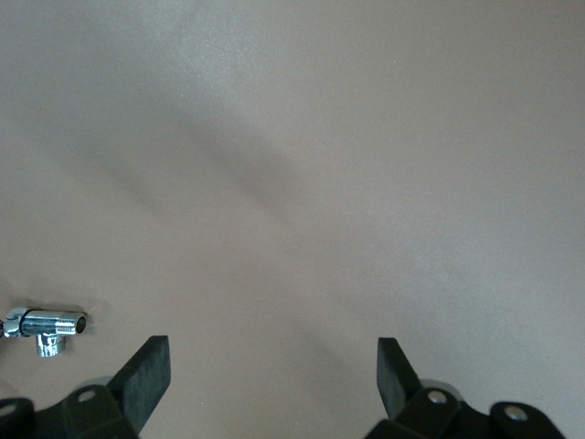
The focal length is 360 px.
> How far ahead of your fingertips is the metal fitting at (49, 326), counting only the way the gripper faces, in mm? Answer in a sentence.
Looking down the gripper's axis, the fingertips are behind the metal fitting at (49, 326) by 125 mm.
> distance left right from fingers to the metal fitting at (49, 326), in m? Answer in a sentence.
The left-right offset of the metal fitting at (49, 326) with respect to the end effector is 0.194 m to the left.
